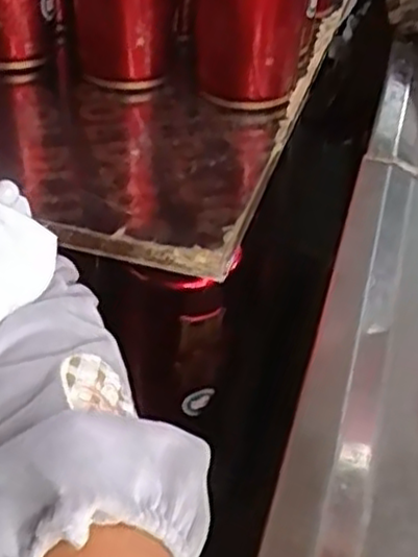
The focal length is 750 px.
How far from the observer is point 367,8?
121.1 centimetres

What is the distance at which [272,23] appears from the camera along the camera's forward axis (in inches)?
21.39

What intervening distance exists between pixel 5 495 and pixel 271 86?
41.8 cm

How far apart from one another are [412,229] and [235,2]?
0.209 meters

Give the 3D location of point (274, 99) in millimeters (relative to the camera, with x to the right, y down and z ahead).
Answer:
(51, -138, 575)

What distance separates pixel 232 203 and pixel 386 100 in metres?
0.313

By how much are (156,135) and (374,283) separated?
192mm

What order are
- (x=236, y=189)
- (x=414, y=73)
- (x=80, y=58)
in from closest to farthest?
(x=236, y=189) < (x=80, y=58) < (x=414, y=73)

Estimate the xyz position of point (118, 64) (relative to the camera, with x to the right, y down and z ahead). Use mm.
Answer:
(-72, -171, 590)

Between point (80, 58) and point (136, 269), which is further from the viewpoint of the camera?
point (80, 58)

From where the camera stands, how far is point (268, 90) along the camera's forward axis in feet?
1.912

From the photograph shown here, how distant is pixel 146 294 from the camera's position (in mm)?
496

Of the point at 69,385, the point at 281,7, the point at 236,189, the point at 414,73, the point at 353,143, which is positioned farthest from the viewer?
the point at 353,143

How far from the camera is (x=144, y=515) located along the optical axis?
0.247m

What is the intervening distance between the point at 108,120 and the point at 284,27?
0.488ft

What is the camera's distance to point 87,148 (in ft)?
1.730

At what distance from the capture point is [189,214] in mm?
463

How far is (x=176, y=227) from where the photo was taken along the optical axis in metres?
0.454

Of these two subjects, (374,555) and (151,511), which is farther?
(374,555)

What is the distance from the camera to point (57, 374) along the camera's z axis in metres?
0.288

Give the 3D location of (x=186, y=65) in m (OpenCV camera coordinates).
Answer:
(-0.021, -0.197, 0.683)

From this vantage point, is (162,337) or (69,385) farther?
(162,337)
